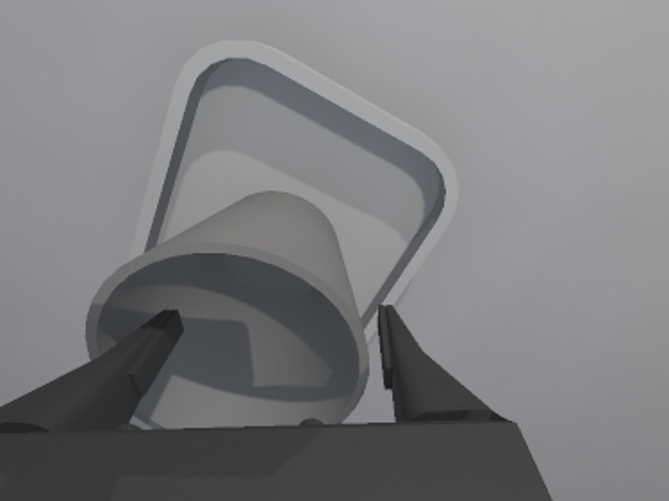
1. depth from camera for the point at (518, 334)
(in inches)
About 8.1 in
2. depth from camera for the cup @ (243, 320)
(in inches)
About 7.0 in
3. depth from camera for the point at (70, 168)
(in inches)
About 7.0 in
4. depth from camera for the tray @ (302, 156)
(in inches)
About 6.5 in
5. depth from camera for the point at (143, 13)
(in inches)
About 5.9 in
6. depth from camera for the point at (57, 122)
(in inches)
About 6.6 in
